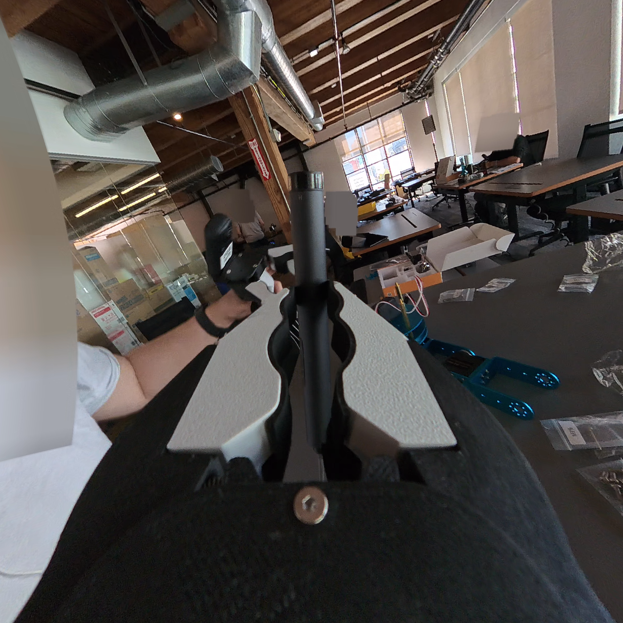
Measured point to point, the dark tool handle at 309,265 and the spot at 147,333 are 2.58 meters apart.
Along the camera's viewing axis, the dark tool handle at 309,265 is 0.13 meters out.
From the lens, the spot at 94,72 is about 2.95 meters away.
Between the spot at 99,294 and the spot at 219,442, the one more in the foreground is the spot at 219,442.
